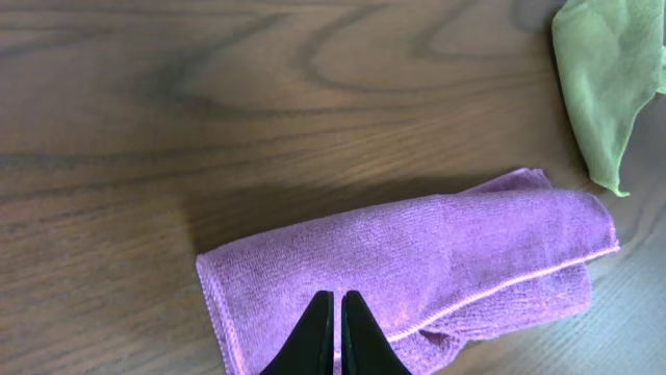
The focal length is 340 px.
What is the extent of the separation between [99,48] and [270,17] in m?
0.104

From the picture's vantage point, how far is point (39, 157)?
0.164 meters

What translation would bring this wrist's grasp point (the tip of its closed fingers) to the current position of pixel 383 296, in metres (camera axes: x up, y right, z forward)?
(-0.023, 0.026, 0.083)

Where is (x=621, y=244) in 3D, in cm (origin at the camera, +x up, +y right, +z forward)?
(-5.5, 28.1, 32.8)

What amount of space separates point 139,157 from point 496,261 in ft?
0.740

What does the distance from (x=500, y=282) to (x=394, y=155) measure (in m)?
0.110

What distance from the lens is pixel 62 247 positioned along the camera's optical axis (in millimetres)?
161

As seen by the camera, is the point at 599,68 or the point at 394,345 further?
the point at 599,68

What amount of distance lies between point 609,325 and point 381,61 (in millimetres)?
306

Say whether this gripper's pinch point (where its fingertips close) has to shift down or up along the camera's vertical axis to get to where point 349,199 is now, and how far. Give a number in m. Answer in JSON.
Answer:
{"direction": "up", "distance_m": 0.026}

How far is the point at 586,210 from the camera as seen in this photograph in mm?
252

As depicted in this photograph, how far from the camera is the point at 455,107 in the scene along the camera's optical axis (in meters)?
0.279

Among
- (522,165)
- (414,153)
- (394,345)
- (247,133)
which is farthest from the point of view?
(522,165)

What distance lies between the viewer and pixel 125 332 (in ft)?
0.535

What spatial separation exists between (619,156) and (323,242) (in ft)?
1.145

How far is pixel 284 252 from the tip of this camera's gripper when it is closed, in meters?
0.067

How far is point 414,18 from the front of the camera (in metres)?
0.282

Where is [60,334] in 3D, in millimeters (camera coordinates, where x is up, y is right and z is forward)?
(-67, -127, 154)

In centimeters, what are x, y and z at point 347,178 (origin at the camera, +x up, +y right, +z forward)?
(0.7, 0.8, 22.7)

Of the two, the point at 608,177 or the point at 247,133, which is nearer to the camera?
the point at 247,133

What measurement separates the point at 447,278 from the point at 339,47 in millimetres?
176

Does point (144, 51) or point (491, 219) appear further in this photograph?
point (491, 219)

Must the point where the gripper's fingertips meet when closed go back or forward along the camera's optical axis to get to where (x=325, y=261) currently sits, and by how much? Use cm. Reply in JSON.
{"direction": "forward", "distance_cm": 7.0}

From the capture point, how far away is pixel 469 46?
301 mm

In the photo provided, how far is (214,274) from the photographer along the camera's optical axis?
0.144 metres

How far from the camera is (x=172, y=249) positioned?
17.8cm

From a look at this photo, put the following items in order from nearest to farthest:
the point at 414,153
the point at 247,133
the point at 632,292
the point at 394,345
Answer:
the point at 394,345 < the point at 247,133 < the point at 414,153 < the point at 632,292
